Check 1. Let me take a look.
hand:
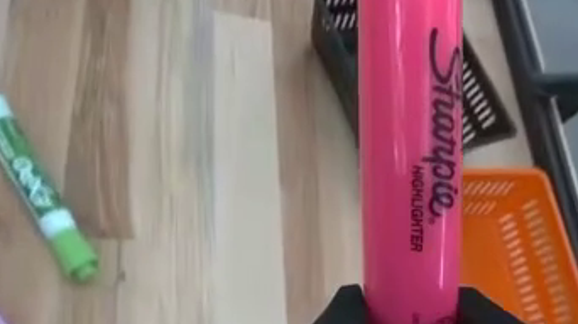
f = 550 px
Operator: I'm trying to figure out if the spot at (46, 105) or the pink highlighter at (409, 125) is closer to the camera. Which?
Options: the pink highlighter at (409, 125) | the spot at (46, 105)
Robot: the pink highlighter at (409, 125)
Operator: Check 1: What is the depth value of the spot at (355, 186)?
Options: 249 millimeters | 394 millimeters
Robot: 394 millimeters
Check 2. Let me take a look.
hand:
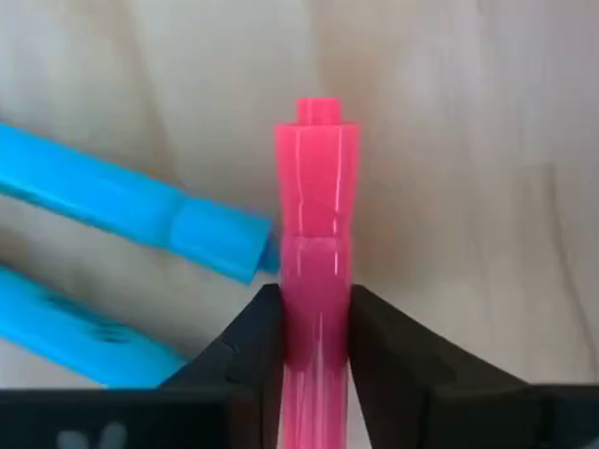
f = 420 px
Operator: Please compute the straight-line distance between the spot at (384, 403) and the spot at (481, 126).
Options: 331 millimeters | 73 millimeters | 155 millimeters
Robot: 73 millimeters
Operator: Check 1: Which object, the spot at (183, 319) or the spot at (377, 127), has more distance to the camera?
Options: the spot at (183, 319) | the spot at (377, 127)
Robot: the spot at (183, 319)
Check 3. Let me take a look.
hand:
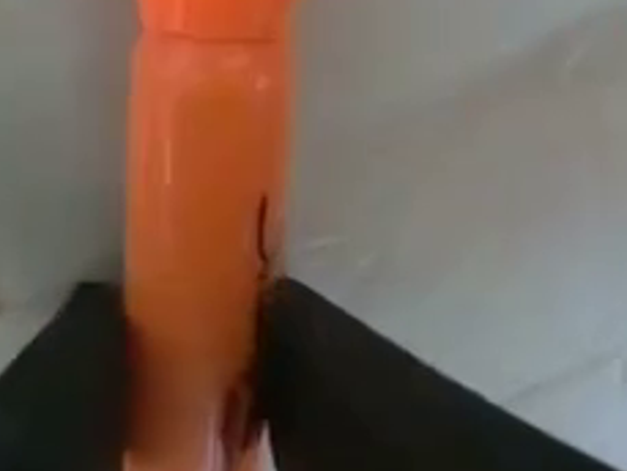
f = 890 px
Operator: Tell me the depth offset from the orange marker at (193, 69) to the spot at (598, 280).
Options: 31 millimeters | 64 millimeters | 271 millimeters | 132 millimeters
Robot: 31 millimeters
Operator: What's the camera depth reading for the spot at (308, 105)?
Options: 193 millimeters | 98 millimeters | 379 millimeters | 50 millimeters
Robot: 98 millimeters
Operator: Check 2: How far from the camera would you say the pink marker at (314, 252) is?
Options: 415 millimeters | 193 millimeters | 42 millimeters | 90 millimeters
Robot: 90 millimeters
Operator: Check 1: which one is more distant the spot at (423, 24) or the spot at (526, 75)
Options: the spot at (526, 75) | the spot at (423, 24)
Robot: the spot at (526, 75)
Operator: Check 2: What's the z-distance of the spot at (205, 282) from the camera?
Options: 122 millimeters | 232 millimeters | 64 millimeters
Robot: 122 millimeters
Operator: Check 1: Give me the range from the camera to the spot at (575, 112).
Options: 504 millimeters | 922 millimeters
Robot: 504 millimeters
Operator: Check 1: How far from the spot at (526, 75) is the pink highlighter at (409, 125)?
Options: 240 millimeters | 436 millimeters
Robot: 436 millimeters
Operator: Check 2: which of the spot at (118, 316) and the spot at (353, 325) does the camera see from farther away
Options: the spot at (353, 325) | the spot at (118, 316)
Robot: the spot at (118, 316)
